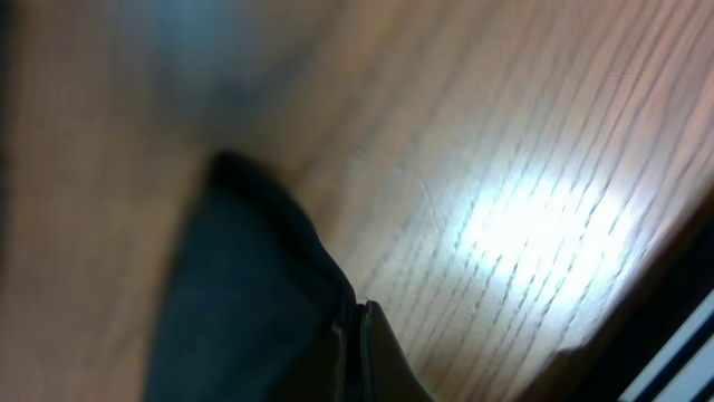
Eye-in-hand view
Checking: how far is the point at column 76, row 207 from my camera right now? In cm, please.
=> Depth: 16.3 cm.
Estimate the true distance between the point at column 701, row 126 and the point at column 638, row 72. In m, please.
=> I'd say 0.033 m.
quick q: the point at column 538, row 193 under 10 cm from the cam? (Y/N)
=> N
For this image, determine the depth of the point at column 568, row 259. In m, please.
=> It's about 0.155 m away.
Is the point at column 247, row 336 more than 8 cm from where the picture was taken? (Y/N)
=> Y
